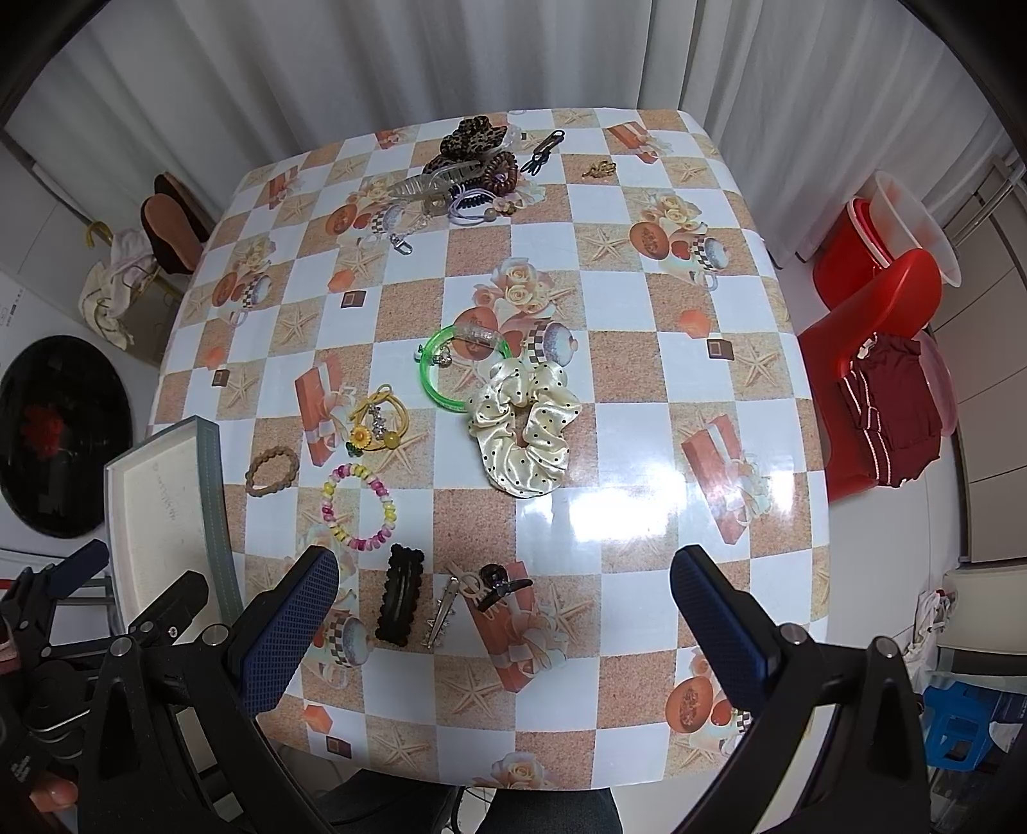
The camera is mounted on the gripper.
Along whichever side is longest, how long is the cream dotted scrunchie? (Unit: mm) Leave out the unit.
94
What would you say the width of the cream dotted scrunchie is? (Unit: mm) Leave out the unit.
66
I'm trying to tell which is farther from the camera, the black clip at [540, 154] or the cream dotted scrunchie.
black clip
